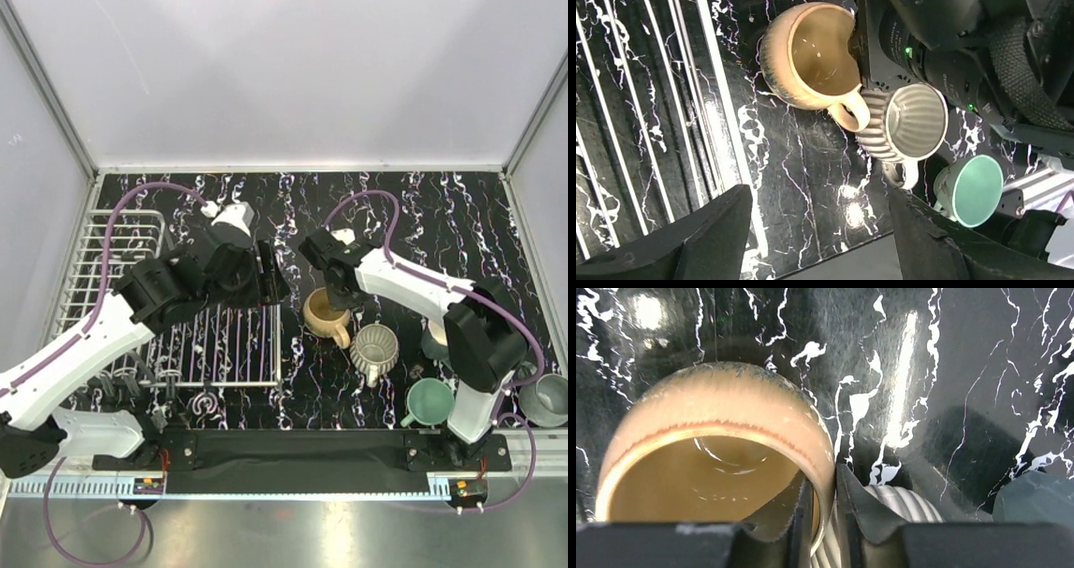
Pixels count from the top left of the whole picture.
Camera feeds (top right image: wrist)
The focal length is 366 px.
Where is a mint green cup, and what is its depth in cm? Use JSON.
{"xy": [972, 191], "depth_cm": 49.3}
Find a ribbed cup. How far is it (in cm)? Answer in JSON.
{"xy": [913, 122], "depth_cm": 43.4}
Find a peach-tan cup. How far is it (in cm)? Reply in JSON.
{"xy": [810, 55], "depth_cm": 38.9}
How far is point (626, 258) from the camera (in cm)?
7.4
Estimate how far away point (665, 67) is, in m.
0.350
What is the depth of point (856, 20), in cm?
27.8
